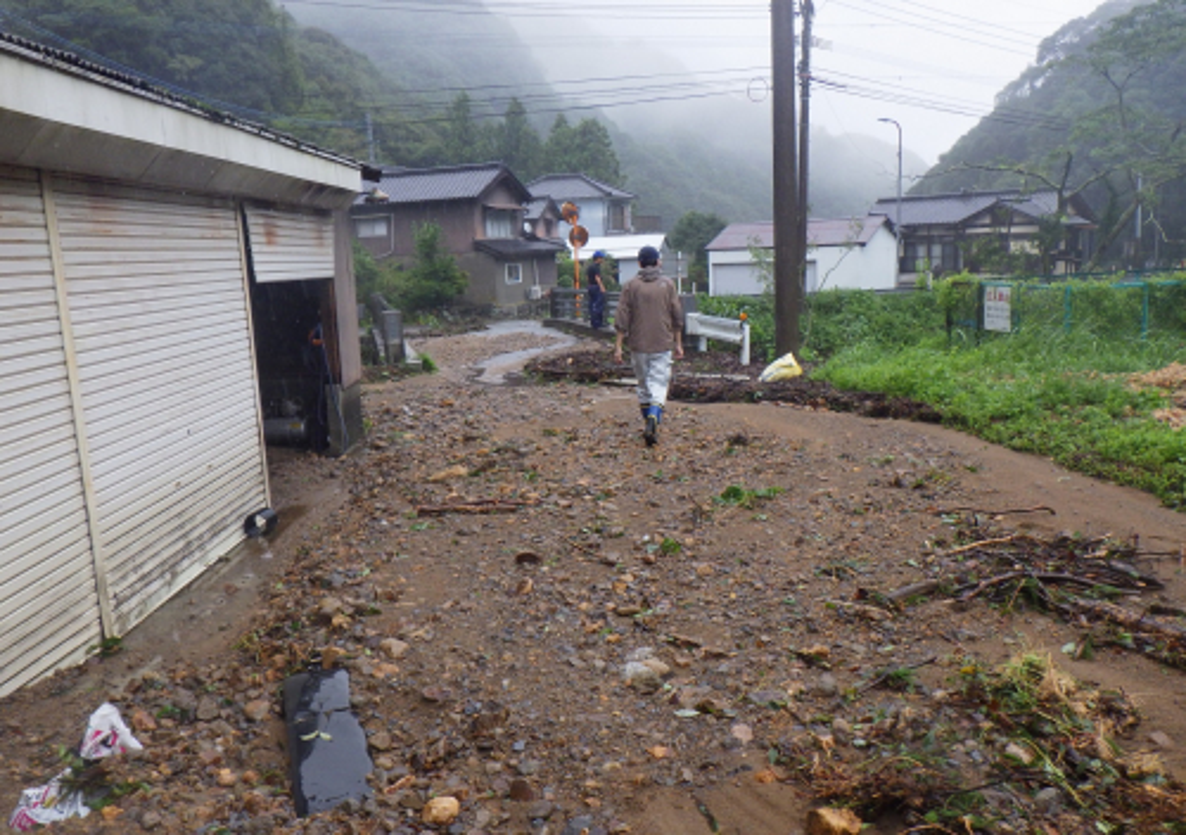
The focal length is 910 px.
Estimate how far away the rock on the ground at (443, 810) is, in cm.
323.6
